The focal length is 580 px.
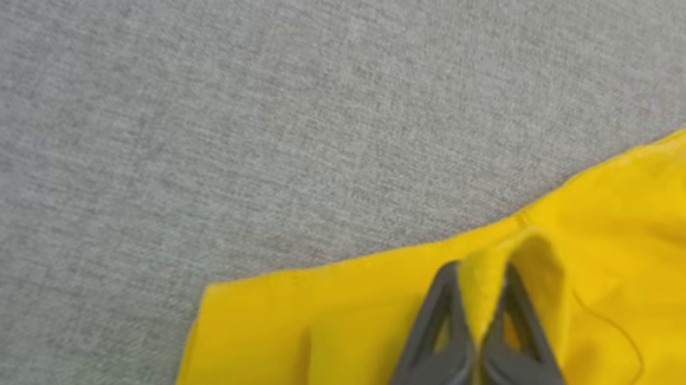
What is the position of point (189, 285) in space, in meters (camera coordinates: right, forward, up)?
(-0.031, 0.127, -0.020)

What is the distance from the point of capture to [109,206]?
0.131 m

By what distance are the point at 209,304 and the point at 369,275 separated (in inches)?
1.30

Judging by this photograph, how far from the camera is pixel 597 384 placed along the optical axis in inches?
4.70

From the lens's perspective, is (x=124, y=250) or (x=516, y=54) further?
(x=516, y=54)

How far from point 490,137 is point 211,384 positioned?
9.0 centimetres

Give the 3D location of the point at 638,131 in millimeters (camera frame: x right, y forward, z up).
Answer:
(86, 159, 19)

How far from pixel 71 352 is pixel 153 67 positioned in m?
0.065

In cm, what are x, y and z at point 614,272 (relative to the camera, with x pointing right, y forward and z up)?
(7.0, 13.8, -2.0)

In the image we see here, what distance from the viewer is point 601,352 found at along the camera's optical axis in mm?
123

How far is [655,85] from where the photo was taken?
166 millimetres

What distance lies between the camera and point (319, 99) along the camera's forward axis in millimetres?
146

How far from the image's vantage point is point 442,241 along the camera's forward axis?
0.134 metres

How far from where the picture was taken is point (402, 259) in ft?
0.424

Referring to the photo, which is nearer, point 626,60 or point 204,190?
point 204,190

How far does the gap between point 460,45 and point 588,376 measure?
94mm

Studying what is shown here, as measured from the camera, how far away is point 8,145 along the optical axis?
133mm

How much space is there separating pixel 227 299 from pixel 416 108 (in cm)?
6.7

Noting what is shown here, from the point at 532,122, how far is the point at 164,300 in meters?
0.101

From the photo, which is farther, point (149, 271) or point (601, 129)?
point (601, 129)

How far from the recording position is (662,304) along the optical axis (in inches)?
5.32
